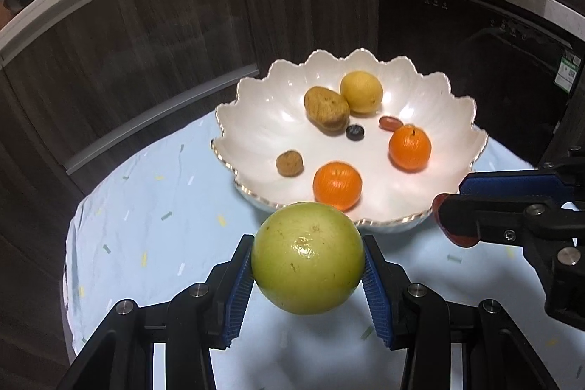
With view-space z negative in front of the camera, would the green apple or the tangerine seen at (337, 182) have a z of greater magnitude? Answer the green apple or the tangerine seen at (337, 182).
The tangerine.
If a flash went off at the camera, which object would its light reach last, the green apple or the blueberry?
The blueberry.
